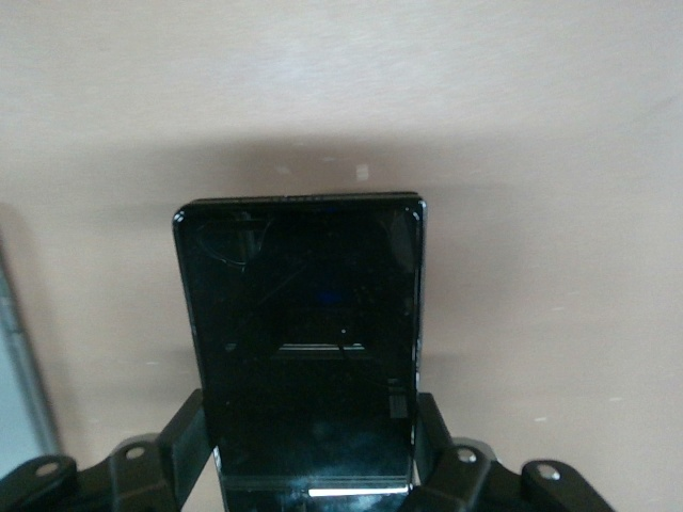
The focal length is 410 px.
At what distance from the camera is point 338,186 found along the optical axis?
15.4 cm

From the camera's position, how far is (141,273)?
0.537 feet

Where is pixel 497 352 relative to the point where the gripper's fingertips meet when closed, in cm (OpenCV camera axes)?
(7.6, -2.0, 1.0)

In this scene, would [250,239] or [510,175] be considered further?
[510,175]

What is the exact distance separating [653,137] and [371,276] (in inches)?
4.63

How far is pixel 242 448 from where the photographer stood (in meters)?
0.138

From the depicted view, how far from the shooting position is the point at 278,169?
152mm

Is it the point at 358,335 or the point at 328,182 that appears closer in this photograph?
the point at 358,335

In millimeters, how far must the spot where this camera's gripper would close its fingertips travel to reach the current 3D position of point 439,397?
55

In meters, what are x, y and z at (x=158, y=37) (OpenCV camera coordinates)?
(-0.063, -0.075, 0.139)

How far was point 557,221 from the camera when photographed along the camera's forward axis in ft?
0.514

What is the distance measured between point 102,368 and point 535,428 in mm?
193

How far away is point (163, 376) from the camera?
17.8 centimetres

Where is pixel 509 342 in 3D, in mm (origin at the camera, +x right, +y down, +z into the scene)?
(69, 36, 173)

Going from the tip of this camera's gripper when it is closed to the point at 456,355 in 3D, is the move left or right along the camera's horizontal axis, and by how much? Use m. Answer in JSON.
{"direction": "right", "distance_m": 0.058}

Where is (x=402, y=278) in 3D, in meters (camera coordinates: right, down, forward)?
(0.017, 0.006, 0.119)

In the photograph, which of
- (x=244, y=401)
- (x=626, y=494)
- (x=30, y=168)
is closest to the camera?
(x=244, y=401)

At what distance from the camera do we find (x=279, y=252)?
0.117m

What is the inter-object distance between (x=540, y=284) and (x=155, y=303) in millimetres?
156

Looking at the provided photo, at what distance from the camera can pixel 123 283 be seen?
165mm

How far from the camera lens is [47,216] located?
158 millimetres

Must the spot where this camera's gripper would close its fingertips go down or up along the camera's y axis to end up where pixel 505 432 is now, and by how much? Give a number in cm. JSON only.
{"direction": "down", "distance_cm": 2.0}

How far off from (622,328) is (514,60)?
0.382ft

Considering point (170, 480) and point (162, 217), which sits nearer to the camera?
point (170, 480)

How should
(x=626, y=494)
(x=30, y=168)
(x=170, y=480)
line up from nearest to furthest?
1. (x=170, y=480)
2. (x=30, y=168)
3. (x=626, y=494)

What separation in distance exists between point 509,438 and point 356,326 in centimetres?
11.4

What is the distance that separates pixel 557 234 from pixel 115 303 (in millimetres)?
178
